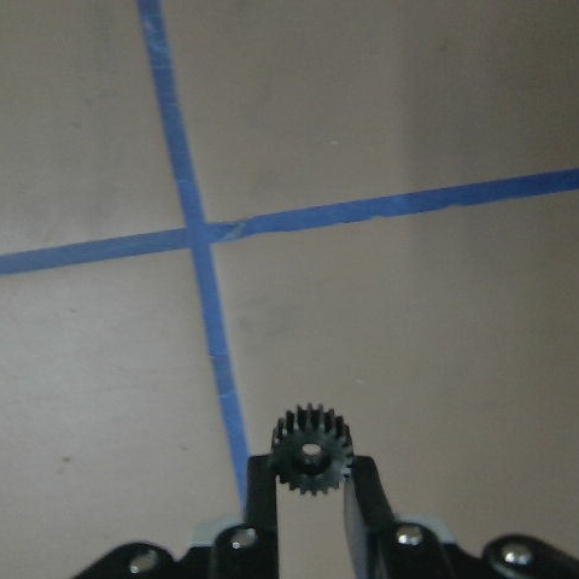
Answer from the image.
### Could you tell me whether the small black toothed bearing gear would fit into a gap 1cm wide?
No

### What depth does the camera see the small black toothed bearing gear at? A rough figure will do. Use a full sentence.
In camera coordinates, the small black toothed bearing gear has a depth of 15cm.

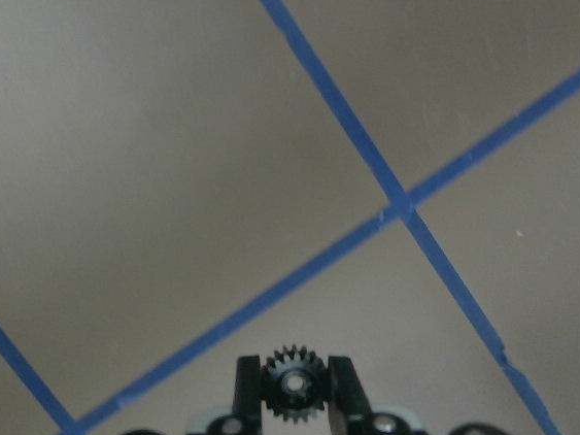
### What depth does the camera see the small black toothed bearing gear at? A rough figure will do. Use a full sentence.
In camera coordinates, the small black toothed bearing gear has a depth of 15cm.

